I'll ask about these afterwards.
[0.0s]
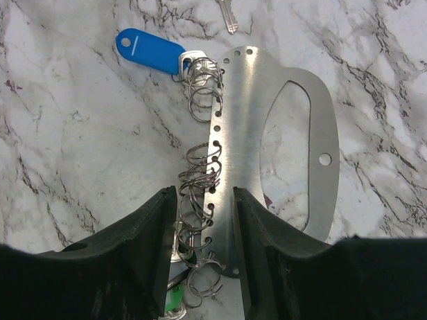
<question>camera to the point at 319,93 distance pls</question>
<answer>181 mm</answer>
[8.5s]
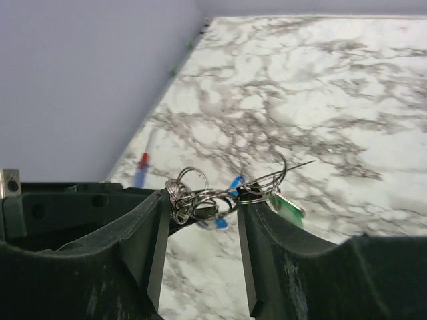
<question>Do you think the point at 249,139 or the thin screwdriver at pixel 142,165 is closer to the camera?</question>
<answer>the point at 249,139</answer>
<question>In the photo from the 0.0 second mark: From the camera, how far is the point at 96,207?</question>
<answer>178 mm</answer>
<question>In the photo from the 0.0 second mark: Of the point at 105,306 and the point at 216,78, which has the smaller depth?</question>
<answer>the point at 105,306</answer>
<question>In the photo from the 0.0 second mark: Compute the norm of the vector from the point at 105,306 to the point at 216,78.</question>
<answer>157 mm</answer>
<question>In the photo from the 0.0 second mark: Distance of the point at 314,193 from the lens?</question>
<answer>170 mm</answer>
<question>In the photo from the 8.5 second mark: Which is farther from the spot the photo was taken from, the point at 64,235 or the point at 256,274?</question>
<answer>the point at 64,235</answer>
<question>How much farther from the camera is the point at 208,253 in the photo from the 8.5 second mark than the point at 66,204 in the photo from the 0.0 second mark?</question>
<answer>294 mm</answer>
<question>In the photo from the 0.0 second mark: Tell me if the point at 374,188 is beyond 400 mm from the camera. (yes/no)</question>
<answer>no</answer>
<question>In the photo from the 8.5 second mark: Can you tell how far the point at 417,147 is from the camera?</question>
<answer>396 mm</answer>
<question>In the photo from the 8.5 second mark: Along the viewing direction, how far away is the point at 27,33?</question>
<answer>499 mm</answer>
